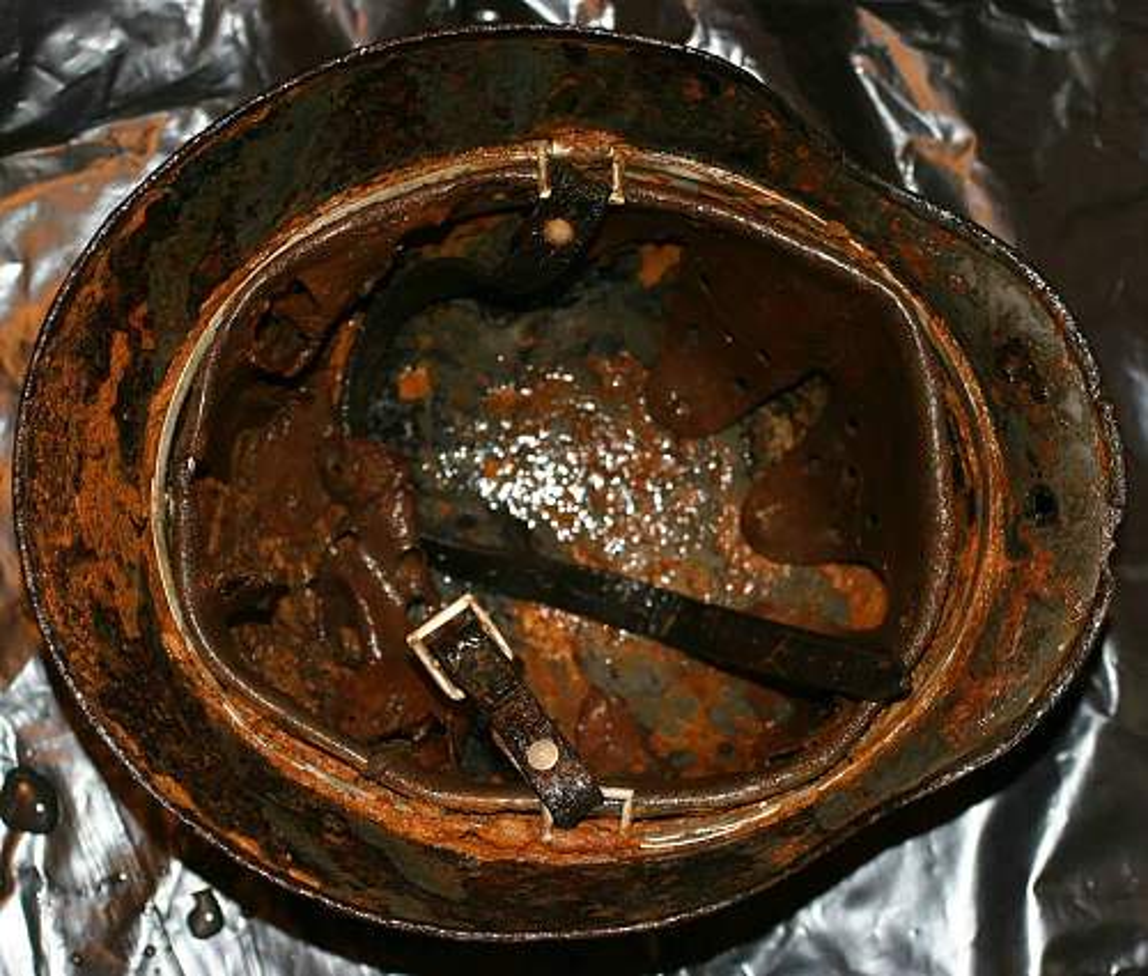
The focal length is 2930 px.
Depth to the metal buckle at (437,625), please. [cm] 74.4 centimetres
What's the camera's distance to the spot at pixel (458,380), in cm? 84.5 centimetres
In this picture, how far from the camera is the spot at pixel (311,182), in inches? 29.7 inches
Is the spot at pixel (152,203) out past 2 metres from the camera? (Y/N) N
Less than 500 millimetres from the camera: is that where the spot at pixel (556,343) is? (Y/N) N
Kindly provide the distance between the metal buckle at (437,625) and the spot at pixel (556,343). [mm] 133 millimetres
